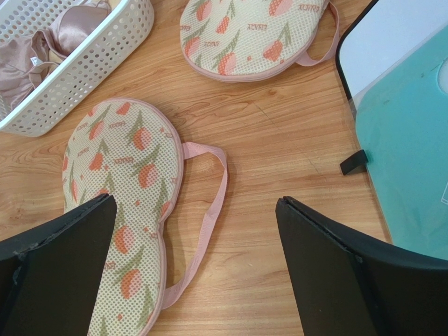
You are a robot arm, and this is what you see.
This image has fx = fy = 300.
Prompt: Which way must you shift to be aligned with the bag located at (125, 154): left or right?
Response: Left

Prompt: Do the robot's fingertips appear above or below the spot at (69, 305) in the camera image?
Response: Above

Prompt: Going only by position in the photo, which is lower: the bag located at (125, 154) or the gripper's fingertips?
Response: The gripper's fingertips

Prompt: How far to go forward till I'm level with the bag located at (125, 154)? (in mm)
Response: Around 158 mm

